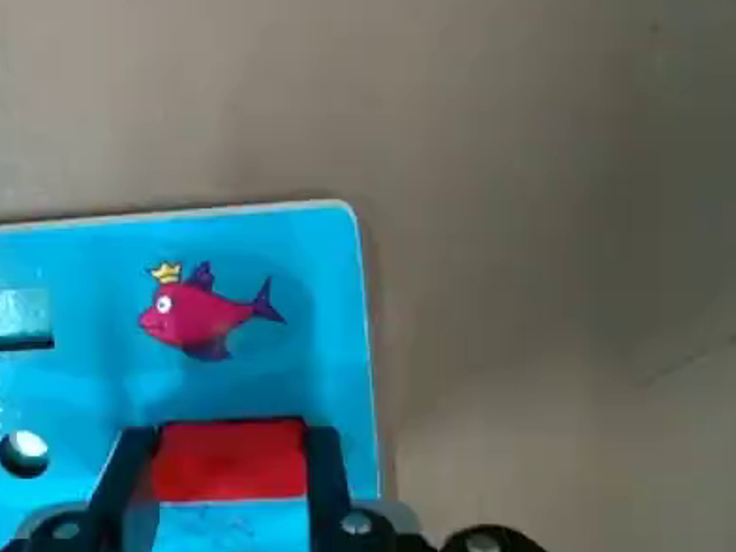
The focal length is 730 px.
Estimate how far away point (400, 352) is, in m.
0.158
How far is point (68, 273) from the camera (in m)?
0.155
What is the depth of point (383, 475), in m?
0.166
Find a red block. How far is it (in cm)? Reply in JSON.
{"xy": [231, 460], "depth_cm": 14.9}
